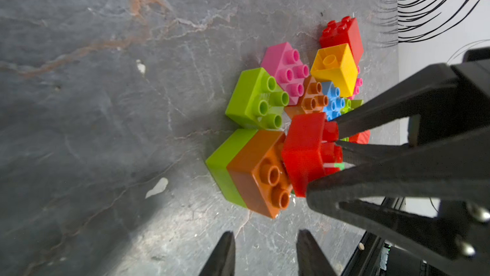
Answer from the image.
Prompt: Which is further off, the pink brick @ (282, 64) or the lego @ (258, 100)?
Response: pink brick

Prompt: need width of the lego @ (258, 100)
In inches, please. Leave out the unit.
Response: 1.4

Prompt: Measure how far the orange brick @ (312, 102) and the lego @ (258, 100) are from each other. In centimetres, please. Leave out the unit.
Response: 6.8

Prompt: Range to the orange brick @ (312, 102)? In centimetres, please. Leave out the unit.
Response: 18.2

